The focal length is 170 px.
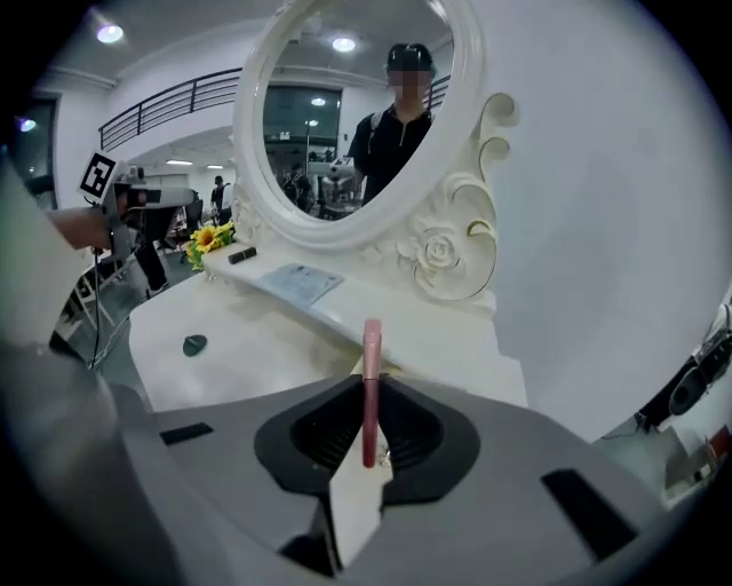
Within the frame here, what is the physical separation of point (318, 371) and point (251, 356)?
0.130m

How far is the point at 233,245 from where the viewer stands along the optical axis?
46.4 centimetres

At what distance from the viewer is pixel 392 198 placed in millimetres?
231

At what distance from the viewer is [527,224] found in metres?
0.172

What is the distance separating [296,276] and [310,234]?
8.6 cm

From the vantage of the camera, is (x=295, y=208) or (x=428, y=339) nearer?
(x=428, y=339)

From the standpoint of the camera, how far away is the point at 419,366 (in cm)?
18.6

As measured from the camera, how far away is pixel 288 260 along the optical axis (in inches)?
15.04

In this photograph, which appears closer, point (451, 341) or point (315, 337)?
point (451, 341)

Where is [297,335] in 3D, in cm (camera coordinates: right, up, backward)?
(-14.5, -8.7, -31.9)

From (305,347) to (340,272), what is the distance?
157 millimetres

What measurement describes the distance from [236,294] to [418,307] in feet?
1.487

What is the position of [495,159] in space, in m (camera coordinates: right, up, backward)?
(0.150, 0.160, -0.153)

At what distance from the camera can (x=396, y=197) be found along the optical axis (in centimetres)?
22.9

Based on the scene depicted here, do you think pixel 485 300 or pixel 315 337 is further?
pixel 315 337

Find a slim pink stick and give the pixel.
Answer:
(371, 355)

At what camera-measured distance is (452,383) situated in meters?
0.168

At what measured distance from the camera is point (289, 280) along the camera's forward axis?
0.305 meters
